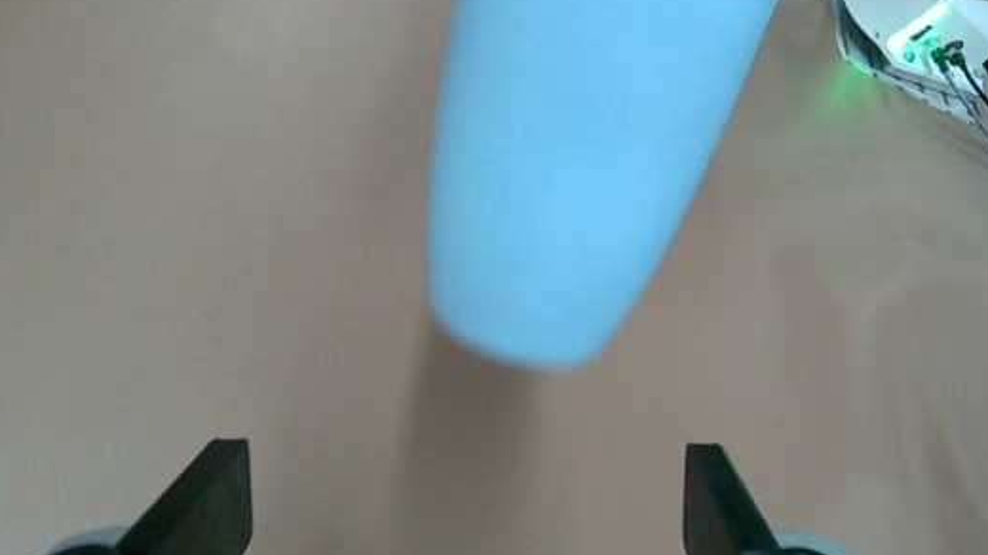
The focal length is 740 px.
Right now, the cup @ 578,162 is 3 inches from the gripper tips.
